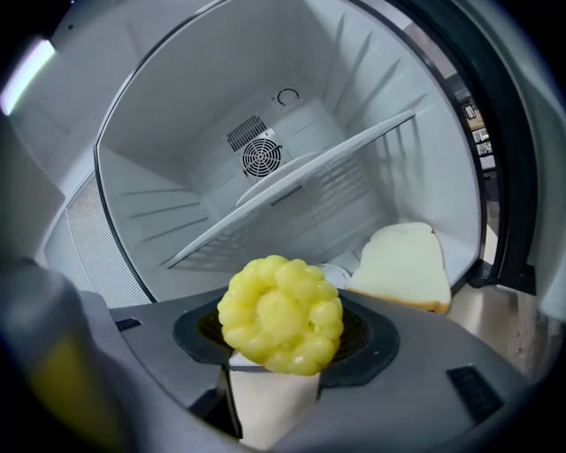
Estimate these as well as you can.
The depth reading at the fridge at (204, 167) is 27cm.
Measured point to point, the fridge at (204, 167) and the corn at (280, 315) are 33cm apart.
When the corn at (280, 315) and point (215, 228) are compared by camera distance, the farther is point (215, 228).
